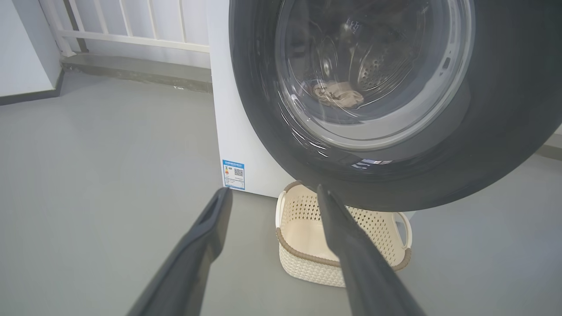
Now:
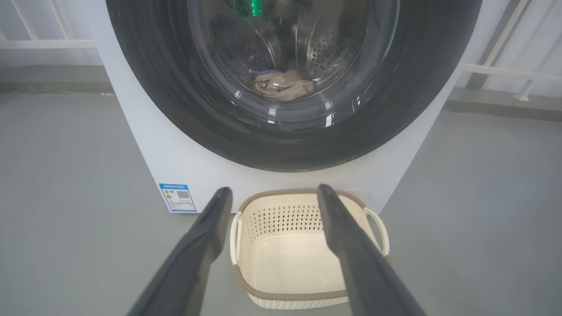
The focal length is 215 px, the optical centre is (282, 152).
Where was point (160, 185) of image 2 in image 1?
[223, 161]
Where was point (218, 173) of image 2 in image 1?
[271, 158]
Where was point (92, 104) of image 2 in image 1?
[166, 94]
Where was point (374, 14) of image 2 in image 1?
[421, 44]
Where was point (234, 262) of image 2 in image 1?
[277, 226]
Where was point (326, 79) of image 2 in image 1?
[374, 92]
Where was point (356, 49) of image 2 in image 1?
[403, 70]
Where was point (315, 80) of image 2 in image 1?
[364, 94]
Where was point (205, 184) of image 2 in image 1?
[258, 166]
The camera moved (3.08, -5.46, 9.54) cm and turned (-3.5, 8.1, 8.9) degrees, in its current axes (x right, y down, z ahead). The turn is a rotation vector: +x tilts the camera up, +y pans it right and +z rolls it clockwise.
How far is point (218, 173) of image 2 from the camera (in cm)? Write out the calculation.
Same point in image 1: (271, 158)
Lens distortion: small
Without the rotation = (271, 158) rotated by (3.5, -8.1, -8.9) degrees = (240, 149)
Parallax in y = 149 − 173 = -24 px
Pixels from centre = 149 − 152 = -3 px
Depth = (focal length × move down − pixels from centre × move ahead) / parallax = (215 × (-5.46) − (-3) × 9.54) / (-24) = (-1173.9 − (-28.62)) / (-24) = -1145.28 / (-24) = 47.7 cm
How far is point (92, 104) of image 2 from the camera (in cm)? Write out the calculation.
Same point in image 1: (166, 94)
Lens distortion: too large to triangulate
Depth by eye ≈ 95.8 cm
